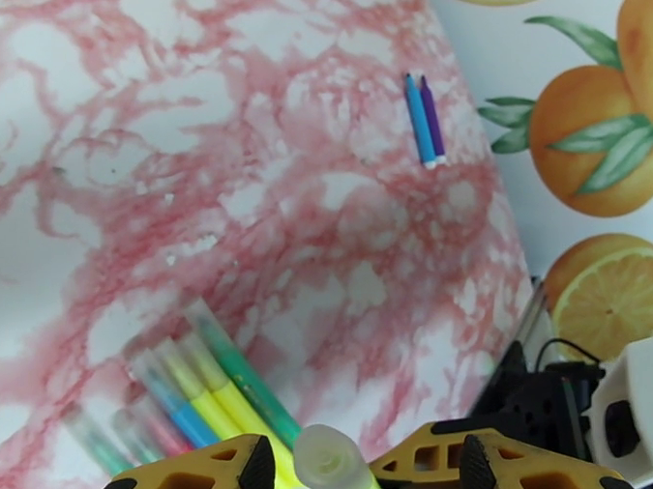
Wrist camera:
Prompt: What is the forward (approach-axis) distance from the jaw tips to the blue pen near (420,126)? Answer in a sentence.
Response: For the fingertips to be even with the blue pen near (420,126), the arm must advance 40.8 centimetres.

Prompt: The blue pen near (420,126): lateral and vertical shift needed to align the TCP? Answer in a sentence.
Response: In the plane normal to the approach direction, the tool must move to align with the blue pen near (420,126) by 6.0 centimetres right and 0.4 centimetres up.

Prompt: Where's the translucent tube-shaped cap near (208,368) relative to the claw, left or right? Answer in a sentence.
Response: The lateral correction needed for the translucent tube-shaped cap near (208,368) is to the left.

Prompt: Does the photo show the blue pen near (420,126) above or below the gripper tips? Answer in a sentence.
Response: In the photo, the blue pen near (420,126) is above the gripper tips.

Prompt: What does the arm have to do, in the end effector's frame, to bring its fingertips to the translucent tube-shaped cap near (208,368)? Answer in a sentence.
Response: The gripper should go 9.1 centimetres left, 7.1 centimetres down and 10.1 centimetres forward.

